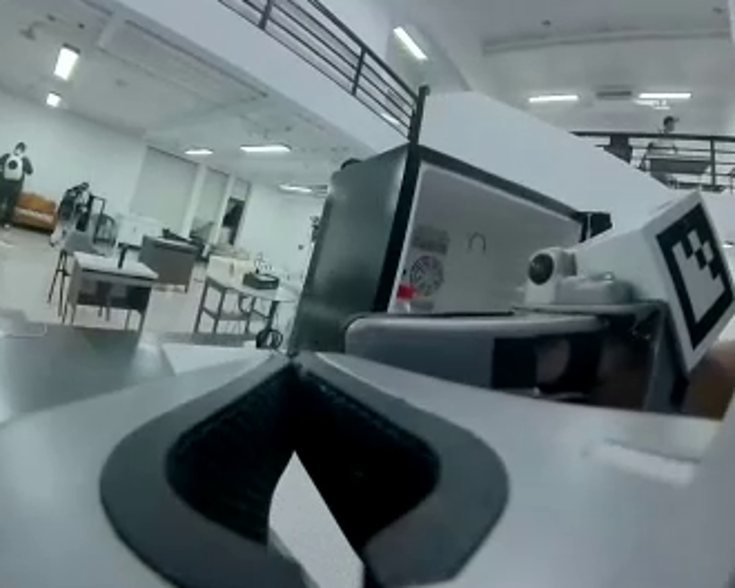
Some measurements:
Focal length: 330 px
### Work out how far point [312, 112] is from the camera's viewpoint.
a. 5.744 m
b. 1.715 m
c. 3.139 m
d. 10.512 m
c

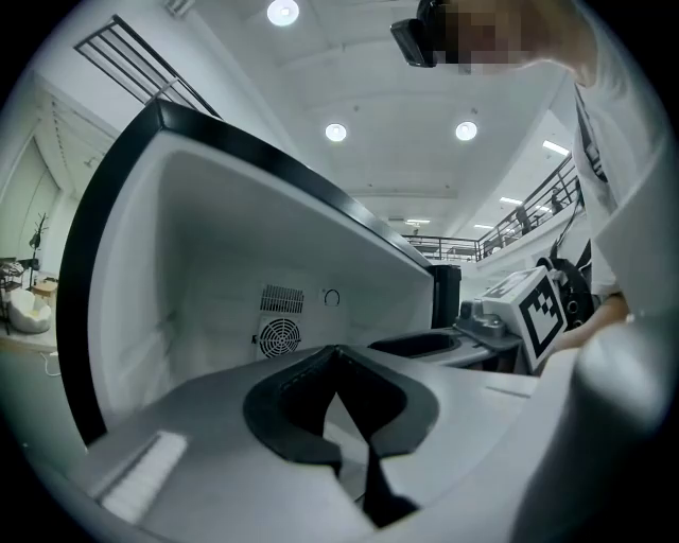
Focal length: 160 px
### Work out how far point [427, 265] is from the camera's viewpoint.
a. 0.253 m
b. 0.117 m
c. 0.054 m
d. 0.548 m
a

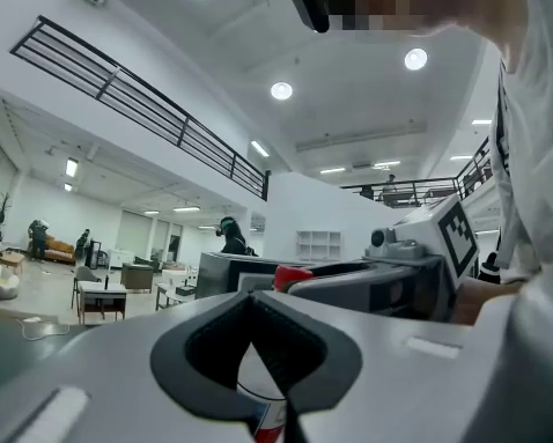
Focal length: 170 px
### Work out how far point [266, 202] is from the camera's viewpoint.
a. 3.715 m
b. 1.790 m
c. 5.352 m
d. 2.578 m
c

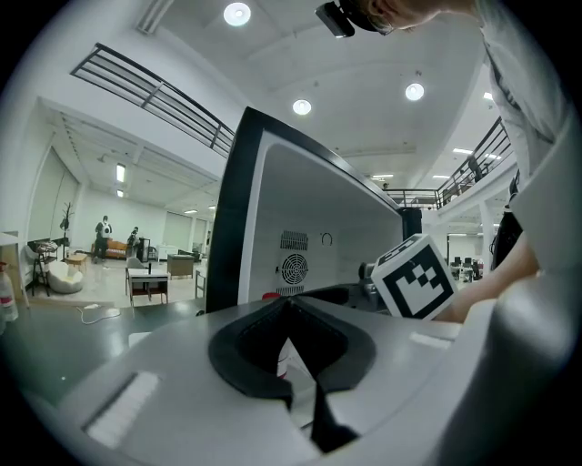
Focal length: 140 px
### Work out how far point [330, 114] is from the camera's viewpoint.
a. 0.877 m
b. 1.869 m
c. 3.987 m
c

